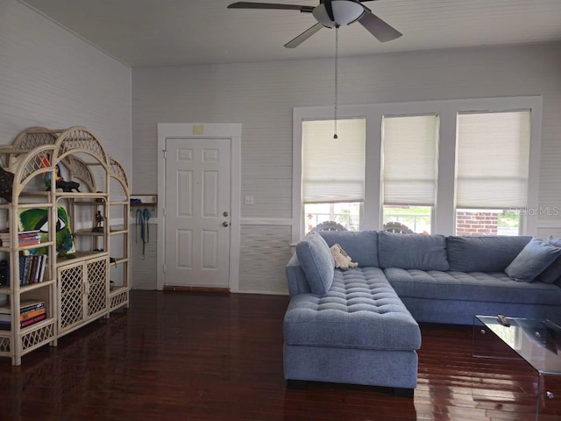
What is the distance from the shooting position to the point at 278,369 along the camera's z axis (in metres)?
2.66

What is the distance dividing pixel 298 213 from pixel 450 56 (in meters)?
2.66

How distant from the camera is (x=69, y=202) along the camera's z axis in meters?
3.82

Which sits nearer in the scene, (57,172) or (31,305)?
(31,305)

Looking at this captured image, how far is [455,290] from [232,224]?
2.75m

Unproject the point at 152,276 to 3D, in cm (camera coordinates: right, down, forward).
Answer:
(-179, 93, 491)

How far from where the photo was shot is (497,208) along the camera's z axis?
4238mm

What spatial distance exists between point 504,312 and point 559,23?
2.98 m

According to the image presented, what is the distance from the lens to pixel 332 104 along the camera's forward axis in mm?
4500

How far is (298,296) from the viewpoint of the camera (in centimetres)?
288

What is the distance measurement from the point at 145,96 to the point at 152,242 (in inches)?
79.9

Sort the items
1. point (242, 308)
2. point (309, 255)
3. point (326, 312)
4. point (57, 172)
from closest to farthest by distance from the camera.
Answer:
1. point (326, 312)
2. point (309, 255)
3. point (57, 172)
4. point (242, 308)

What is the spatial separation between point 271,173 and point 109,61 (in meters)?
2.47

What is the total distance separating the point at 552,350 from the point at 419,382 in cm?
89

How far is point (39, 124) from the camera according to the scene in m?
3.43

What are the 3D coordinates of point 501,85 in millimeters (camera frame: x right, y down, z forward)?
(2623, -1480, 4160)

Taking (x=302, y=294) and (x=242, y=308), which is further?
(x=242, y=308)

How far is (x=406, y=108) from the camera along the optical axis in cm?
434

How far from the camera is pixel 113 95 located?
14.9 feet

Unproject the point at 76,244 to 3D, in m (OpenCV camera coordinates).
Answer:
(-2.30, 0.38, 3.96)

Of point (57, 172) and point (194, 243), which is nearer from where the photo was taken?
point (57, 172)

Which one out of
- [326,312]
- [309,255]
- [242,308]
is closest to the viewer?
[326,312]

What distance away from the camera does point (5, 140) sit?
10.1 ft
